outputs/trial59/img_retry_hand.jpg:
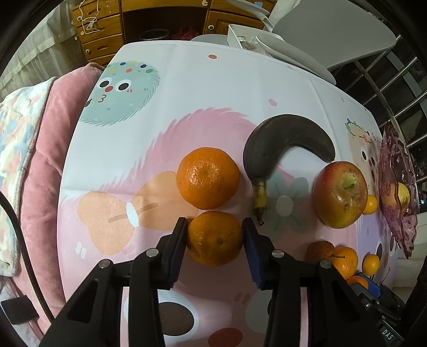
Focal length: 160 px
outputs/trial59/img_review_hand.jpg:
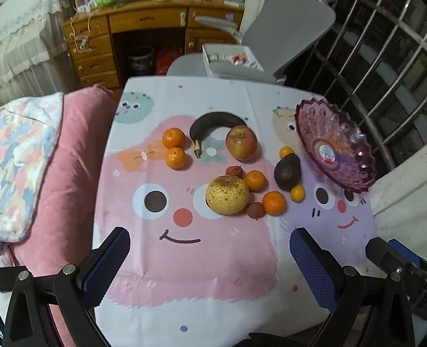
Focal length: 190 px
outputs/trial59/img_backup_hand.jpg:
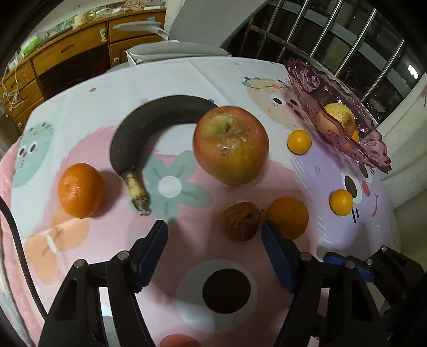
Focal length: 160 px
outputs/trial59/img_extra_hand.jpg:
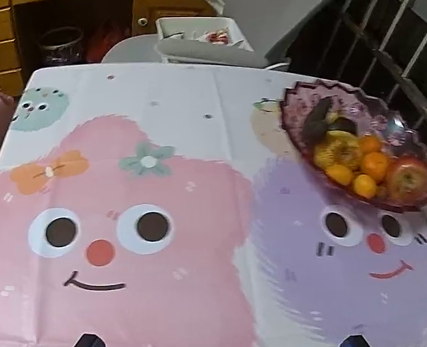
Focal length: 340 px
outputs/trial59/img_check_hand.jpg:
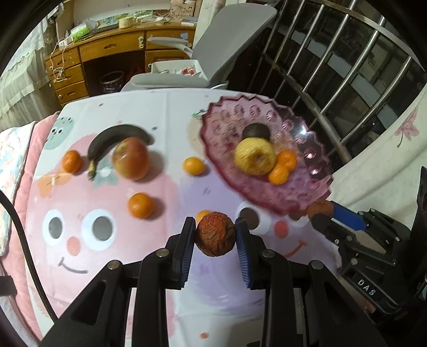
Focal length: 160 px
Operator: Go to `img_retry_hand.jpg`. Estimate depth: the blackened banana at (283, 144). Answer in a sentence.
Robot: The z-distance from the camera to the blackened banana at (283, 144) is 5.5 inches.
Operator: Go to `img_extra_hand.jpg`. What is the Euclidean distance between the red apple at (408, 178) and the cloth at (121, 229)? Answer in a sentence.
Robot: The estimated distance from the cloth at (121, 229) to the red apple at (408, 178) is 14.4 inches.
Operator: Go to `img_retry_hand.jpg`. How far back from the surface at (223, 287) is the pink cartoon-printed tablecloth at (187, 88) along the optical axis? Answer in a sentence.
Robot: From the viewpoint, the pink cartoon-printed tablecloth at (187, 88) is farther than the surface at (223, 287) by approximately 1.8 inches.
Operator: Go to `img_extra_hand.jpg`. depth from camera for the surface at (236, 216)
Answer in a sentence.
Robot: Relative to the camera, the surface at (236, 216) sits at a depth of 16.6 inches.
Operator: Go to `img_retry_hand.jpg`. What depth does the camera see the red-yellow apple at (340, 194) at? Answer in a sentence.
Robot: The camera sees the red-yellow apple at (340, 194) at a depth of 4.4 inches.
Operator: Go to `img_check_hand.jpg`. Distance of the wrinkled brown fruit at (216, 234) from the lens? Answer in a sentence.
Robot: The wrinkled brown fruit at (216, 234) appears at a camera distance of 4.2 inches.
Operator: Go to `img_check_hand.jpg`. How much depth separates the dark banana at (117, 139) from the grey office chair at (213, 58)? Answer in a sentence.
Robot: The grey office chair at (213, 58) is more remote from the camera than the dark banana at (117, 139) by 9.1 inches.
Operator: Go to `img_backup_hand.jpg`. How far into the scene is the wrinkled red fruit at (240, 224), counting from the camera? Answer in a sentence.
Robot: The wrinkled red fruit at (240, 224) is at a depth of 4.6 inches.
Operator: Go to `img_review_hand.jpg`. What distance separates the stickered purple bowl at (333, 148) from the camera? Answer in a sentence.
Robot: Seen from the camera, the stickered purple bowl at (333, 148) lies at a depth of 17.9 inches.
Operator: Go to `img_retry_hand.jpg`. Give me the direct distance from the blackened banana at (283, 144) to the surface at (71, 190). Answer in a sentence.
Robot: The straight-line distance between the blackened banana at (283, 144) and the surface at (71, 190) is 8.2 inches.
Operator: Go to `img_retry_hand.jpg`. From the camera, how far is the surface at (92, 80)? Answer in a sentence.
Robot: The distance from the camera to the surface at (92, 80) is 12.2 inches.
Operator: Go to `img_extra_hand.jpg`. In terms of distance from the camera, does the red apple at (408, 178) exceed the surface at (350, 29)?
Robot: No
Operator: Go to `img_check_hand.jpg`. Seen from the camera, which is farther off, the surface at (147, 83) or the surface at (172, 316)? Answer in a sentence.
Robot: Of the surface at (147, 83) and the surface at (172, 316), the one sitting further away is the surface at (147, 83).
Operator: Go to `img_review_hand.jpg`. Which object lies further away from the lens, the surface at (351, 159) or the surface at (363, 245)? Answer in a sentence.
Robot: Comparing the surface at (363, 245) and the surface at (351, 159), the more distant object is the surface at (351, 159).
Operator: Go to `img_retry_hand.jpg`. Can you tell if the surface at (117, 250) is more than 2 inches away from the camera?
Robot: Yes
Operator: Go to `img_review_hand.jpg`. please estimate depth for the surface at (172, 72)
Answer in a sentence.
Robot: The camera sees the surface at (172, 72) at a depth of 31.6 inches.
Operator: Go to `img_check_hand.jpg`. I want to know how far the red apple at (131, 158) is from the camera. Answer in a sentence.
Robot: Relative to the camera, the red apple at (131, 158) sits at a depth of 8.7 inches.
